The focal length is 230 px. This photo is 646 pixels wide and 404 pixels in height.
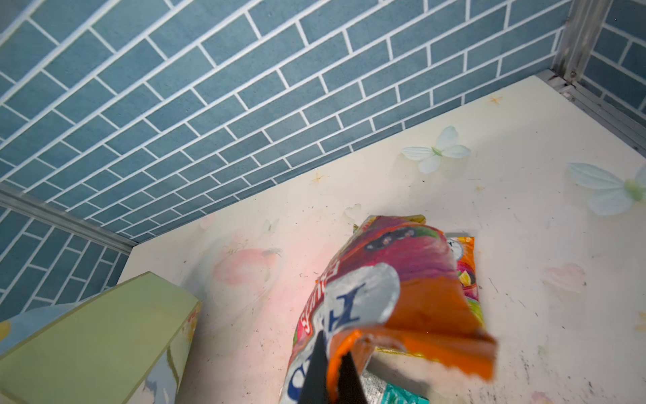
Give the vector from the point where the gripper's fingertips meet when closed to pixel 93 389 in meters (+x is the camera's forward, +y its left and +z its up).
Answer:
(0.131, 0.234, -0.115)

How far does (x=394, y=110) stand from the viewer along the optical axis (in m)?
0.48

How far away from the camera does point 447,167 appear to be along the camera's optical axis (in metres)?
0.40

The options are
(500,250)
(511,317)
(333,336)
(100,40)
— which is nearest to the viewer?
(333,336)

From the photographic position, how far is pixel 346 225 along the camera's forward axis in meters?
0.43

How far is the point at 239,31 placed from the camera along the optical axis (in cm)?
35.4

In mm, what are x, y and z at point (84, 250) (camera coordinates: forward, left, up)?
(656, 707, -106)

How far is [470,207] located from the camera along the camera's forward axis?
1.155 feet

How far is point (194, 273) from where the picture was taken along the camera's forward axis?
0.54m

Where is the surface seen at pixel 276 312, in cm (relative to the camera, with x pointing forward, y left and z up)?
(39.8, 9.1, -16.5)

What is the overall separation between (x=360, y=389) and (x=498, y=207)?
367 mm

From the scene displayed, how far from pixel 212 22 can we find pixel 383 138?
14.11 inches

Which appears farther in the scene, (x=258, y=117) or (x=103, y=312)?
(x=258, y=117)

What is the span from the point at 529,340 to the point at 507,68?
449 mm

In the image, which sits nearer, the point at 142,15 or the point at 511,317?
the point at 511,317

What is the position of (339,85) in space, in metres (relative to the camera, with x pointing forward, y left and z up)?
(0.430, -0.022, 0.223)

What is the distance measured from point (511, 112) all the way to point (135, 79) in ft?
2.17

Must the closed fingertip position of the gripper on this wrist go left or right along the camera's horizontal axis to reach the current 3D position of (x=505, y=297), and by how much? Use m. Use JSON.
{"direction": "right", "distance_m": 0.219}

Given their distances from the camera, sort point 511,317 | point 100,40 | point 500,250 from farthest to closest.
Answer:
point 100,40 > point 500,250 > point 511,317

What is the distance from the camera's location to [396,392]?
256mm

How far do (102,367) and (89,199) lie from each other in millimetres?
555

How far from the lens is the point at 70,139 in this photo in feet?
1.52

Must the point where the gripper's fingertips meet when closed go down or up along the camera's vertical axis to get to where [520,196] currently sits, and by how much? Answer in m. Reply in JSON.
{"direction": "up", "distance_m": 0.071}

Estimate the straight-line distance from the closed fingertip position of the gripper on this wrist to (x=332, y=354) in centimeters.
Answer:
2.4

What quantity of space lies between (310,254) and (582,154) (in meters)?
0.44

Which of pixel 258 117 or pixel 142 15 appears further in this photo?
pixel 258 117

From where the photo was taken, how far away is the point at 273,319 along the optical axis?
393 millimetres
